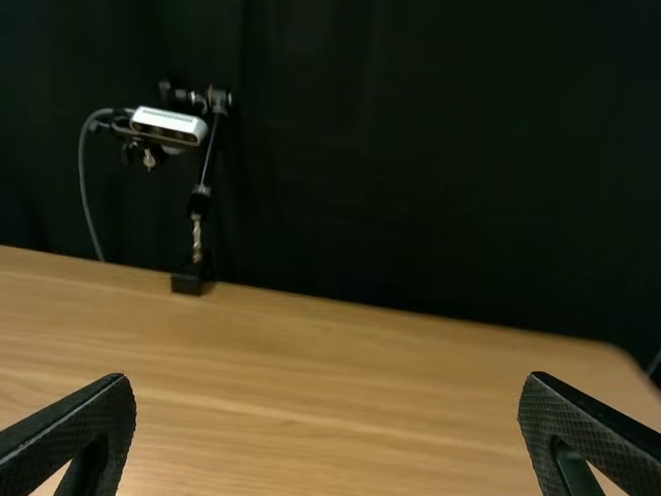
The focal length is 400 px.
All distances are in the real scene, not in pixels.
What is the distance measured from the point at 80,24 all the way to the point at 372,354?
653mm

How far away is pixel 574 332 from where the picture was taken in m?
0.769

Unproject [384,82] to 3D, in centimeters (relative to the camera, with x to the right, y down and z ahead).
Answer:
(9.1, -25.0, 59.6)

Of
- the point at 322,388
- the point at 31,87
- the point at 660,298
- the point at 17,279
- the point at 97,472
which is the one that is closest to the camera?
the point at 97,472

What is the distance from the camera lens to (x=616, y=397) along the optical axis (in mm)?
546

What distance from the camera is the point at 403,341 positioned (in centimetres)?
58.9

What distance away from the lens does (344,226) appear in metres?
0.711

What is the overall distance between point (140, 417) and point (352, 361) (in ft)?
0.862

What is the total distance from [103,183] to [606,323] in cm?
96.5

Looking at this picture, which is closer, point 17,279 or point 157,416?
point 157,416

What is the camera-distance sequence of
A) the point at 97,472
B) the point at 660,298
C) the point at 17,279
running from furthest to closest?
the point at 660,298
the point at 17,279
the point at 97,472

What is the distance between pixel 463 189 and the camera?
66.0cm

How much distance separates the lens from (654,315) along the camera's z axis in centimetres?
73.5

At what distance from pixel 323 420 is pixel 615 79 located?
61.3cm

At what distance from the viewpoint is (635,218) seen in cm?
65.4

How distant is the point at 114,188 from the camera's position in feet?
2.331

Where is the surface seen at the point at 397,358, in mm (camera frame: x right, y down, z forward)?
(101, 150, 556)

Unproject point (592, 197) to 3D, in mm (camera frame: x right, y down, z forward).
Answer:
(437, -85, 646)

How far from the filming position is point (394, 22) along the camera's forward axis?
0.560m

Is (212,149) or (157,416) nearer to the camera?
(157,416)

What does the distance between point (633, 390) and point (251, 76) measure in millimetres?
722

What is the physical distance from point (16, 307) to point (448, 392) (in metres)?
0.591

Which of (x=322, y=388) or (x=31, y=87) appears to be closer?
(x=322, y=388)
